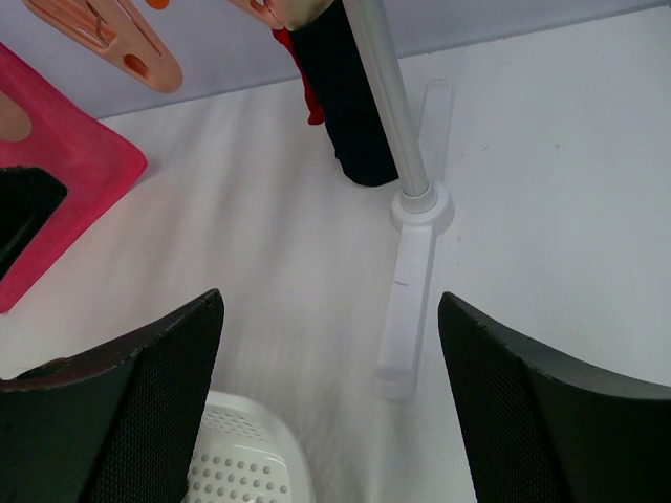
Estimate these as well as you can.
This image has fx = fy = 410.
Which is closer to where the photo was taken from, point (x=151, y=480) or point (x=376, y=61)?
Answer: point (x=151, y=480)
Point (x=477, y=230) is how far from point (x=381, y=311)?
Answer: approximately 4.7 inches
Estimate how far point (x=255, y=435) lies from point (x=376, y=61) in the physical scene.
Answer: approximately 11.2 inches
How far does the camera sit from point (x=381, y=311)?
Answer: approximately 14.6 inches
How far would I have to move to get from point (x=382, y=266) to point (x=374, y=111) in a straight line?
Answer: approximately 5.8 inches
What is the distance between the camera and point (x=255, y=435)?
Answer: approximately 12.4 inches
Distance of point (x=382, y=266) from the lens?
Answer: approximately 15.6 inches
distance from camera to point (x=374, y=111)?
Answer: approximately 15.3 inches
